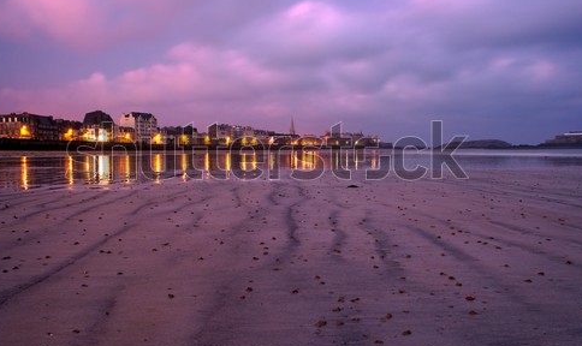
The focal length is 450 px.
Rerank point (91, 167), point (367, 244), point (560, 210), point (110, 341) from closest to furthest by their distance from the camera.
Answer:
point (110, 341) → point (367, 244) → point (560, 210) → point (91, 167)

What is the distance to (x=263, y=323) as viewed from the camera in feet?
15.5

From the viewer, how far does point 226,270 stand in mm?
6675

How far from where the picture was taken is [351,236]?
9.32m

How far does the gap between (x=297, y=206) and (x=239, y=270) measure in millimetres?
6976

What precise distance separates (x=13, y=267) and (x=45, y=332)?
281cm

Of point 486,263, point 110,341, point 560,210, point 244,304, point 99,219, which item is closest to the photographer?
point 110,341

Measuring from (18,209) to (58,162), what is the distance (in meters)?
34.8

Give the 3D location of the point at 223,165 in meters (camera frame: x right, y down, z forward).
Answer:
(-6.01, -0.69, 39.62)

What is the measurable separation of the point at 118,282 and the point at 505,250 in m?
6.40

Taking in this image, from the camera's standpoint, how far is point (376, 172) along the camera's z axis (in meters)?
30.2

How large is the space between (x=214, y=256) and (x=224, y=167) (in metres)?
28.2

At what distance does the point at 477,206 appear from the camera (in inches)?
542

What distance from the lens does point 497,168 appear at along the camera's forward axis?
33999mm

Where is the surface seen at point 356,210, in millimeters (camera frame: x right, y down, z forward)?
(1806, 1050, 12704)

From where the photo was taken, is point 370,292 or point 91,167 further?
point 91,167

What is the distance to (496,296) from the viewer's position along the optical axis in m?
5.69

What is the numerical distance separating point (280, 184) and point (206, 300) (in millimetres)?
15231

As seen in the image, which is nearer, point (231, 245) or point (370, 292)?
point (370, 292)

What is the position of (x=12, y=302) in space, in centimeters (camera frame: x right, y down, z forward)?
(-329, 153, 521)

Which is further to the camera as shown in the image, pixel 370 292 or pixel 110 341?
pixel 370 292

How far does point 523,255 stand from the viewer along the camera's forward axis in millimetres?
7779

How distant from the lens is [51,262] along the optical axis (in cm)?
694
